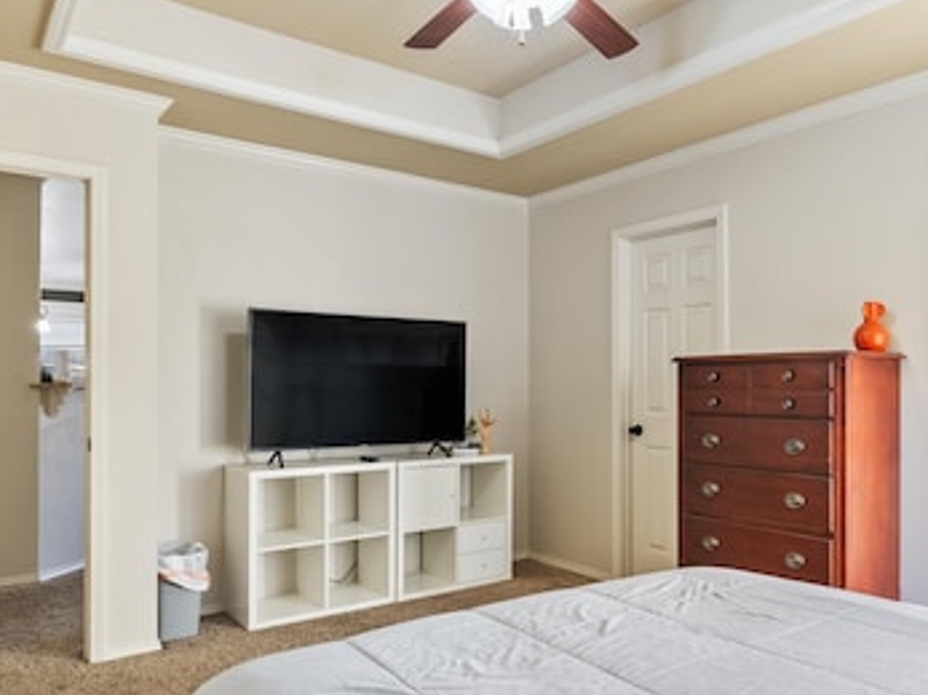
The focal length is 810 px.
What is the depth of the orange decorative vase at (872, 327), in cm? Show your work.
Endpoints: (872, 300), (872, 353)
Physical size ~ 21.8 cm
Size in the image = 353 - 300 = 53 px
Distance from the camera = focal length * physical size / size in the image = 810 * 21.8 / 53 = 333.2 cm
